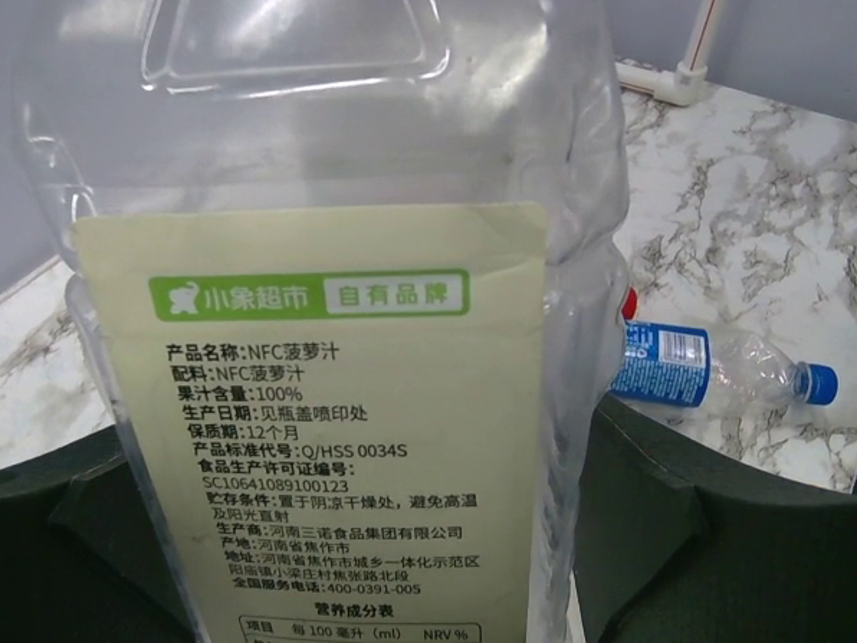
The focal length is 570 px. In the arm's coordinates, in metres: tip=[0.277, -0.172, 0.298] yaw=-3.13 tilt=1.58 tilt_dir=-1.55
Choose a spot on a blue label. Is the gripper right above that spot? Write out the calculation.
Blue label: at (667, 358)
Going straight down, the gripper lands at: (447, 614)
Error right in the image ≈ 0.166 m
Error up in the image ≈ 0.153 m
Image right, in the arm's axes = (cos(yaw), sin(yaw)) = (cos(-3.13), sin(-3.13)) = (-1.000, -0.012)
Image up, in the arm's axes = (-sin(yaw), cos(yaw)) = (0.012, -1.000)
Move = error right × image right + error up × image up = 0.166 × (-1.000, -0.012) + 0.153 × (0.012, -1.000) = (-0.164, -0.155) m
Goal = tip + move = (0.277, -0.172) + (-0.164, -0.155) = (0.113, -0.327) m
Distance to move = √((-0.164)² + (-0.155)²) = 0.226 m
Lined up (within 0.02 m)? 0.226 ≥ 0.02, so no
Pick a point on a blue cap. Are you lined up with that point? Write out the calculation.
Blue cap: at (824, 380)
Going straight down, the gripper lands at: (447, 614)
Error right in the image ≈ 0.281 m
Error up in the image ≈ 0.141 m
Image right, in the arm's axes = (cos(yaw), sin(yaw)) = (cos(-3.13), sin(-3.13)) = (-1.000, -0.012)
Image up, in the arm's axes = (-sin(yaw), cos(yaw)) = (0.012, -1.000)
Move = error right × image right + error up × image up = 0.281 × (-1.000, -0.012) + 0.141 × (0.012, -1.000) = (-0.279, -0.144) m
Goal = tip + move = (0.277, -0.172) + (-0.279, -0.144) = (-0.002, -0.316) m
Distance to move = √((-0.279)² + (-0.144)²) = 0.314 m
Lined up (within 0.02 m)? 0.314 ≥ 0.02, so no
